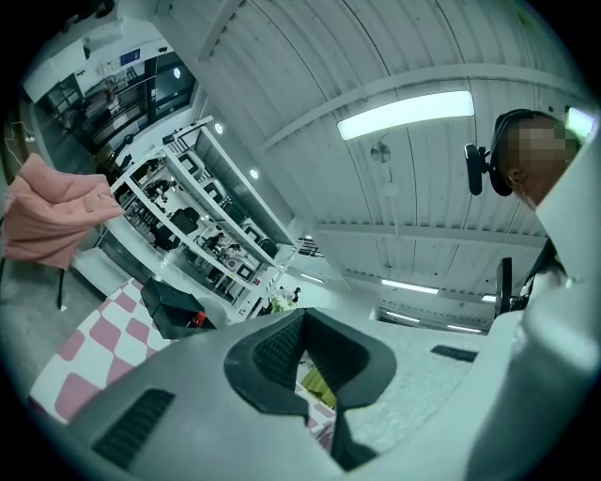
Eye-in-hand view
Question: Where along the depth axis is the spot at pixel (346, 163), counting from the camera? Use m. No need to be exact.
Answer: Its depth is about 1.8 m.

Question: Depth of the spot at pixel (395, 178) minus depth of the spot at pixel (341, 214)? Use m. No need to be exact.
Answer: That's about -1.1 m.

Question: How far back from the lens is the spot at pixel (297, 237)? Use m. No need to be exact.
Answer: Estimated at 2.8 m.

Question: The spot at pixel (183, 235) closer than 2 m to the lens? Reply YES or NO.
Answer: YES

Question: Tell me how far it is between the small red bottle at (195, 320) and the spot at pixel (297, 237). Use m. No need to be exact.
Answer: About 2.4 m.

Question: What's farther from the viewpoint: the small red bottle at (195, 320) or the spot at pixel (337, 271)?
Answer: Farther: the spot at pixel (337, 271)

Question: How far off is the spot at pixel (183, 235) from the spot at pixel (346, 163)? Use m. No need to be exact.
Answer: About 2.1 m apart.

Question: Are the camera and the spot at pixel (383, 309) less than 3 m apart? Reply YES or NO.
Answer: NO

